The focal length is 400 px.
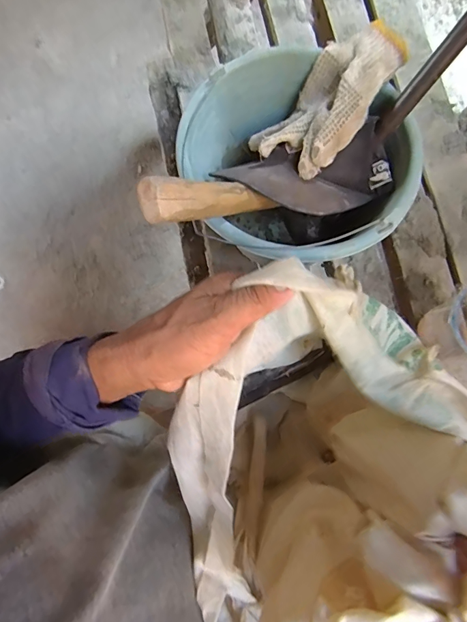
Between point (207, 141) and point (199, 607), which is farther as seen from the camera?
point (207, 141)

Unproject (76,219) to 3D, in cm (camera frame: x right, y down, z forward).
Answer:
(-57.0, -33.5, 146.6)

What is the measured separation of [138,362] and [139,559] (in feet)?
0.513

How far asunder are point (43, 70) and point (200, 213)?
5.738ft

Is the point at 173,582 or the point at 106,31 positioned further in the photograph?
the point at 106,31

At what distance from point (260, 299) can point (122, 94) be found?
1.660 meters

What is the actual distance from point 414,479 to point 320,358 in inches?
9.49

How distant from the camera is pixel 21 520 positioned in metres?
0.237

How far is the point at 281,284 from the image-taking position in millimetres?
265

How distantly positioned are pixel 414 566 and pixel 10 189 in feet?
5.409

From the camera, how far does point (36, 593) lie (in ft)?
0.685

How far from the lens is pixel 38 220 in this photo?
1.476 metres

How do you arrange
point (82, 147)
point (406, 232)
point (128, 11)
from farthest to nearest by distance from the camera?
point (128, 11) → point (82, 147) → point (406, 232)

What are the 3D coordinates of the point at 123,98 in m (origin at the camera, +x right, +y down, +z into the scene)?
(-0.445, -0.859, 1.619)

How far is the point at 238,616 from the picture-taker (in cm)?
34.3

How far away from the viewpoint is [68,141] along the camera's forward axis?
1.418 metres

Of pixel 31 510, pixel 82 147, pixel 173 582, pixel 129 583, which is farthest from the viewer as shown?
pixel 82 147

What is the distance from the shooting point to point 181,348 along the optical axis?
0.860ft

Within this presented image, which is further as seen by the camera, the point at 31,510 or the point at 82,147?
the point at 82,147

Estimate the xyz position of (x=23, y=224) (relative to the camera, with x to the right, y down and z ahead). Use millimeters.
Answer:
(-772, -319, 1482)

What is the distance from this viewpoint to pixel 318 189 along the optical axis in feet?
1.363

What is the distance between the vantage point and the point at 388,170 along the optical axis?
425mm

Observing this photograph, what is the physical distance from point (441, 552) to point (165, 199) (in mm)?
292
